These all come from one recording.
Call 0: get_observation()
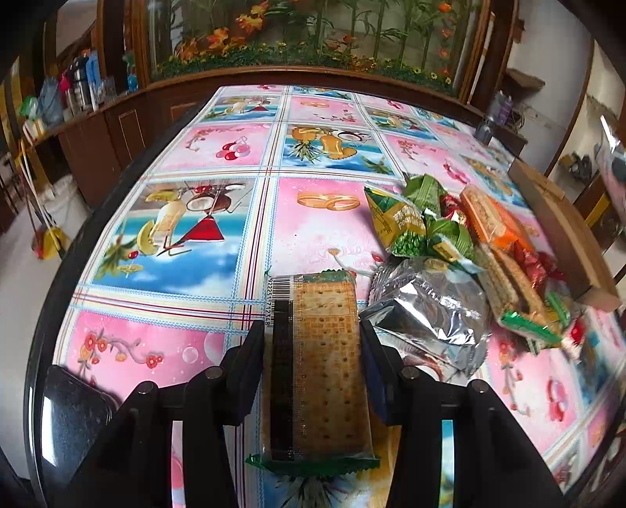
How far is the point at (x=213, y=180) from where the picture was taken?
21.3 centimetres
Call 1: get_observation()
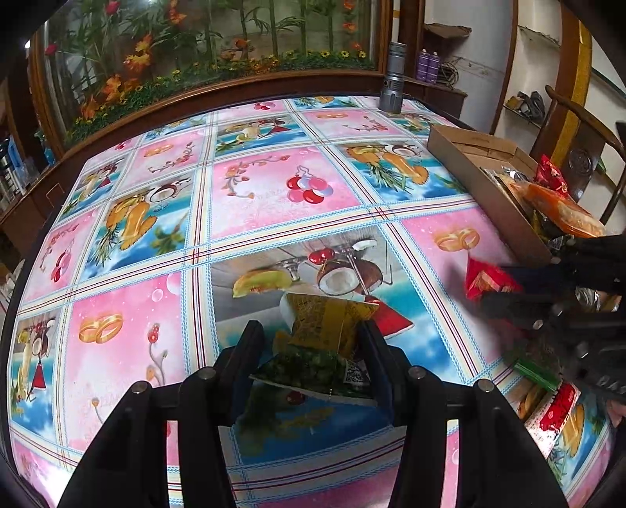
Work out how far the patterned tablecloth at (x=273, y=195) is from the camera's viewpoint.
20.6 centimetres
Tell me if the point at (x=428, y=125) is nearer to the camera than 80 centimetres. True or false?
True
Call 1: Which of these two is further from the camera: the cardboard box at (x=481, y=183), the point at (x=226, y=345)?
The cardboard box at (x=481, y=183)
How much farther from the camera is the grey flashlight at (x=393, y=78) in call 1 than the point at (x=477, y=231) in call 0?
17.6 centimetres
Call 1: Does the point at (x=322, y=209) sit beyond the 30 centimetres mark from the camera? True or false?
False
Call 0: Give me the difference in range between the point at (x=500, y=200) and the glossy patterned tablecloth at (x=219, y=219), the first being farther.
8.0 centimetres
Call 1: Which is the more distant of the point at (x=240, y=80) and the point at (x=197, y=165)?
The point at (x=240, y=80)
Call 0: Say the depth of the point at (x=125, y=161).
96.1 centimetres
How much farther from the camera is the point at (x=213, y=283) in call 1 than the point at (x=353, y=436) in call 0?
7.0 centimetres
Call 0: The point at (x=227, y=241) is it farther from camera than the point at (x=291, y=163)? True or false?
False
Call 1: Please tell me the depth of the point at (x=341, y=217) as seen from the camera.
18.6 centimetres
